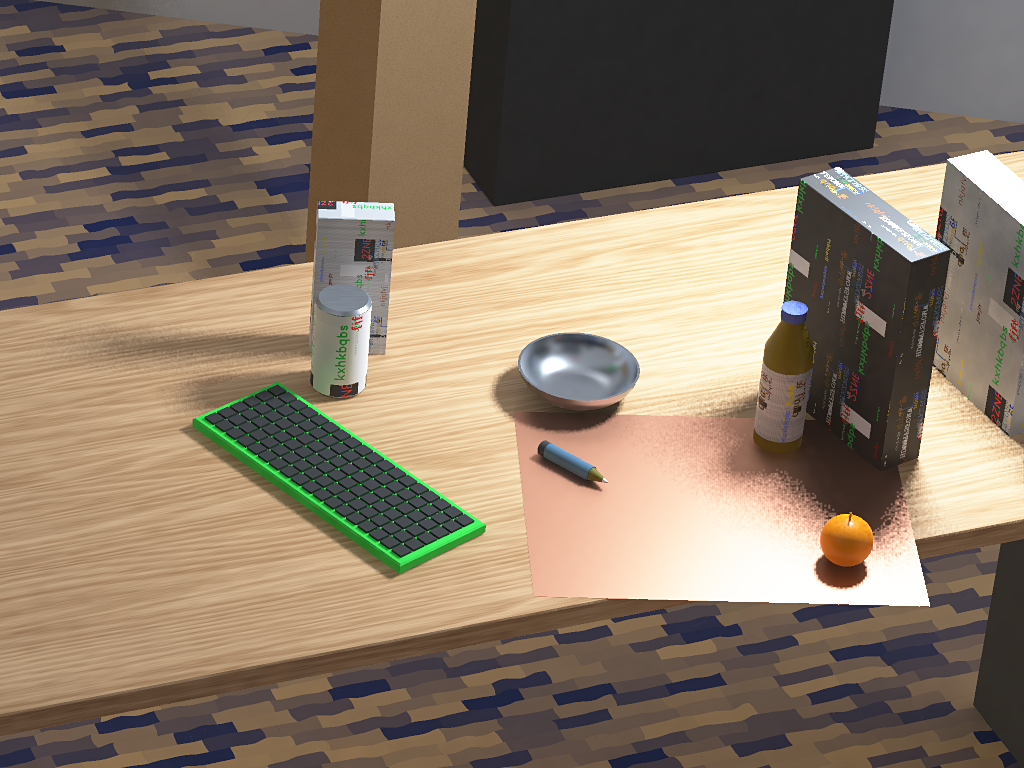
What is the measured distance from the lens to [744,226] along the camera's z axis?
5.49 metres

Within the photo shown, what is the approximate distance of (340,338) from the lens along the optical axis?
5049 millimetres

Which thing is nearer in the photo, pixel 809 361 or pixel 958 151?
pixel 809 361

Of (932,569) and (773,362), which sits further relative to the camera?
(932,569)

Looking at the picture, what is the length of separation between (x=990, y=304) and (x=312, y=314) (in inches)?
31.42

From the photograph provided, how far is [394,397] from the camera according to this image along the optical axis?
5112mm

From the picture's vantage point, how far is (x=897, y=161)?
7524 mm

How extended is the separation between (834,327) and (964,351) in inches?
8.30

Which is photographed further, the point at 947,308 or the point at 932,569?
the point at 932,569

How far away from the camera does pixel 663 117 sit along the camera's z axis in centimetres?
733.1

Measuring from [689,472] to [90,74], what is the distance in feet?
9.10

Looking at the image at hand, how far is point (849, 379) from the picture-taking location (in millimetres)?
5060

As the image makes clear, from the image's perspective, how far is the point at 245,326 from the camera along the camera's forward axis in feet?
17.10

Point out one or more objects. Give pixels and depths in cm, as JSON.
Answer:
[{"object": "bottle", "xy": [784, 382], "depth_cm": 502.1}]

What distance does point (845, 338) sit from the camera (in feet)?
16.55

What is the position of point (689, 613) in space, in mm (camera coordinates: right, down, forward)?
(261, 337, 6394)

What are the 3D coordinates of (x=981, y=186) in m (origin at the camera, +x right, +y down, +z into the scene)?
(0.548, -0.230, 5.080)

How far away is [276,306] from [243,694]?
1.05m
